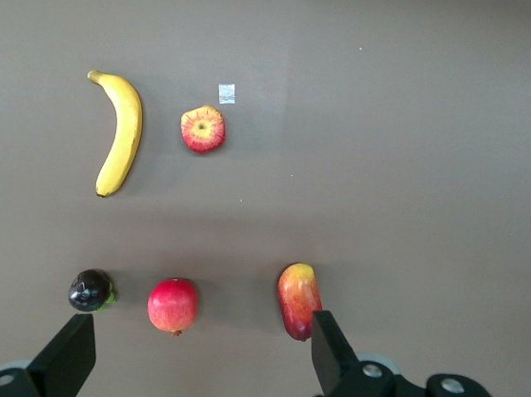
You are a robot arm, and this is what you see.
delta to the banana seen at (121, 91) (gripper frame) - left by 5.8 in, up by 6.3 in, forward by 15.4 in
